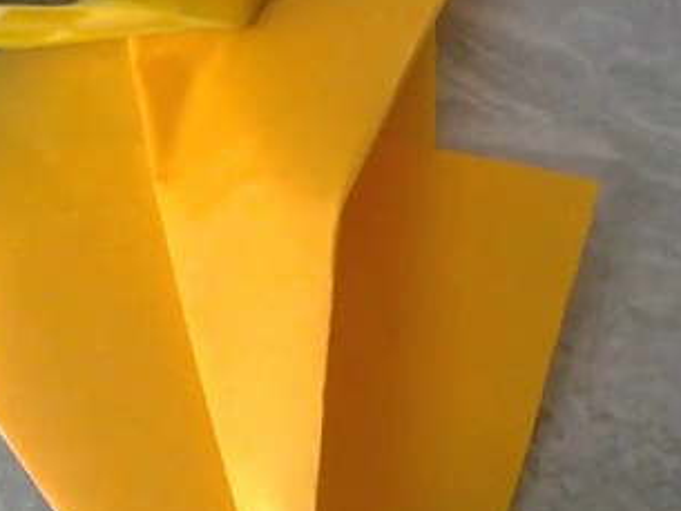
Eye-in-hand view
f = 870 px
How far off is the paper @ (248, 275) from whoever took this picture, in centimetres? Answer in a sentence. The distance from the camera to the paper @ (248, 275) is 10.4 centimetres.
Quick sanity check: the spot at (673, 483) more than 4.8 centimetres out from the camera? Yes.
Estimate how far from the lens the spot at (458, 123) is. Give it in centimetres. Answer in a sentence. The spot at (458, 123) lies at roughly 10.3 centimetres from the camera.
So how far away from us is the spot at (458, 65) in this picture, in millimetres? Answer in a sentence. The spot at (458, 65) sits 104 millimetres from the camera.
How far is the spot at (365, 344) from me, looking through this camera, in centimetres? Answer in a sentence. The range from the camera to the spot at (365, 344) is 9.7 centimetres.
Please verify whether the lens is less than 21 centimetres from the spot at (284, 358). Yes.
